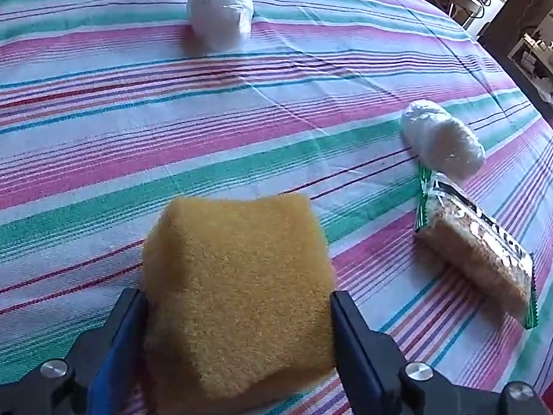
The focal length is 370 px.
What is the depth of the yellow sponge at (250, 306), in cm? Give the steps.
True span ≈ 5.3 cm
Opposite edges: (149, 309), (329, 304)
Apparent span = √((329 - 149)² + (309 - 304)²) = 180 px
Depth = focal length · true span / apparent span = 370 · 5.3 / 180 = 10.9 cm
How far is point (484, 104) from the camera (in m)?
0.369
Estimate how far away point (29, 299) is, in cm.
11.1
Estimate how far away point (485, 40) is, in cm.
203.8
